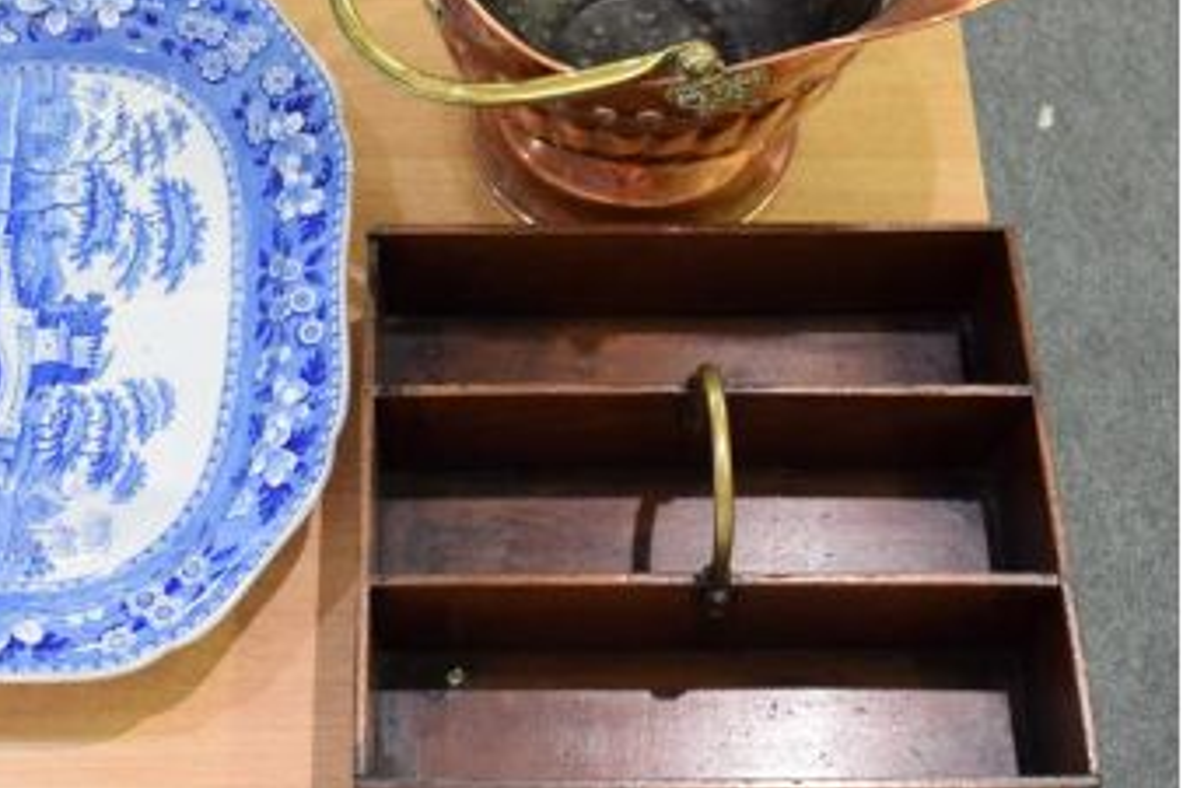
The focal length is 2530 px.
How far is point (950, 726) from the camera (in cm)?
125.7
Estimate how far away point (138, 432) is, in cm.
133.1
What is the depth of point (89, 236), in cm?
138.2
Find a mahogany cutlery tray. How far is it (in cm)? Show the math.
Pixel: (621, 551)
Edge pixels: (369, 481), (1069, 607)
Apparent span = √((1069 - 369)² + (607 - 481)²) = 711 px
Real span ≈ 35.8 cm
Depth = focal length · real span / apparent span = 2530 · 35.8 / 711 = 127.4 cm
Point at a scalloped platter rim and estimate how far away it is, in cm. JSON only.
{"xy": [22, 313], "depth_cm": 136.3}
